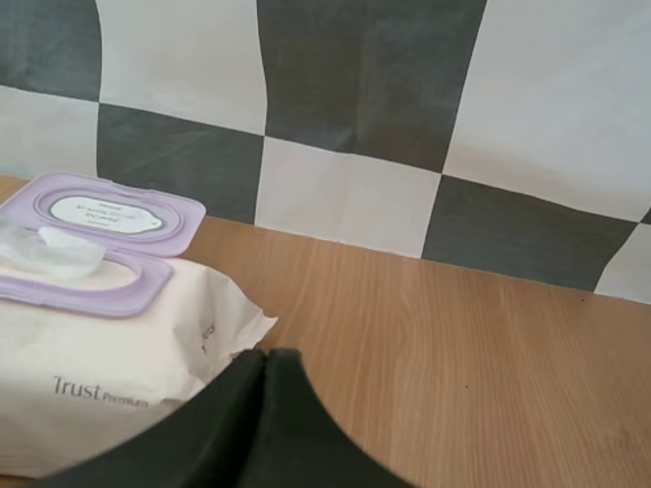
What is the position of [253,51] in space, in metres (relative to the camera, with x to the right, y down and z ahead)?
(-0.056, -0.151, 0.392)

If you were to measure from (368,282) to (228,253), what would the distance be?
0.397ft

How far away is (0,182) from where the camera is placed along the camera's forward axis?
0.484 m

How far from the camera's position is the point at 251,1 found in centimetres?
36.4

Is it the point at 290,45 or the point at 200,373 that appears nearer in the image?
the point at 200,373

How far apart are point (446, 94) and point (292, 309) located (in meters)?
0.197

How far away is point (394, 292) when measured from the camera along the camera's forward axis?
1.366 feet

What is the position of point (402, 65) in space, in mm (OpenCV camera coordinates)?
(56, -131, 366)

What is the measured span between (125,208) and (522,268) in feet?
1.104

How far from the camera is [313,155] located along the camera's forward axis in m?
0.441

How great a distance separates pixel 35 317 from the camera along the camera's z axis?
22.7 centimetres

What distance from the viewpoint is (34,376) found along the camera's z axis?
0.211 meters

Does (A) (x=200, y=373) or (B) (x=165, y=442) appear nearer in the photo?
(B) (x=165, y=442)

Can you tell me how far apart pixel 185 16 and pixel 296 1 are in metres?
0.095

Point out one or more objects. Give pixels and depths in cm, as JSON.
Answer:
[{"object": "wipe", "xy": [28, 244], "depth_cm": 25.5}]

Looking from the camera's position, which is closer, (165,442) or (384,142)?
(165,442)

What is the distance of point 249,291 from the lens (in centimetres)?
39.1

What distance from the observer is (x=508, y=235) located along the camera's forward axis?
0.441m
